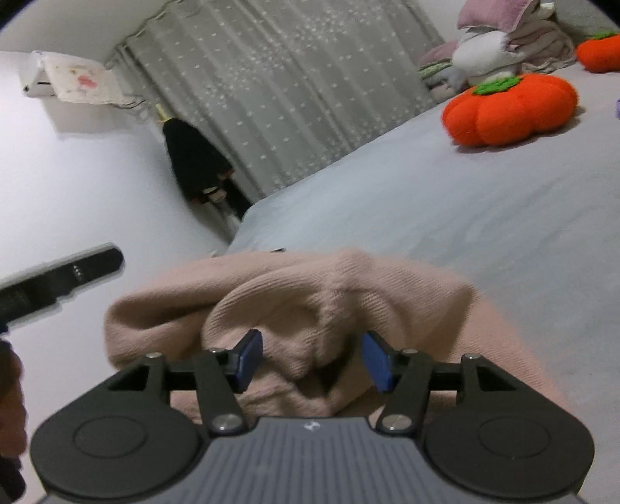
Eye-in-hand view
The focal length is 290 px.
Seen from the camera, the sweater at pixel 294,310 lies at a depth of 147 millimetres.
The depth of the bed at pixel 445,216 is 398 millimetres.
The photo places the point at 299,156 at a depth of 2318 millimetres.
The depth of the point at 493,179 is 390 millimetres.
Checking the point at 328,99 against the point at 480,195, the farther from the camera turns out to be the point at 328,99.
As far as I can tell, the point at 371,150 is 1147 millimetres from the camera.
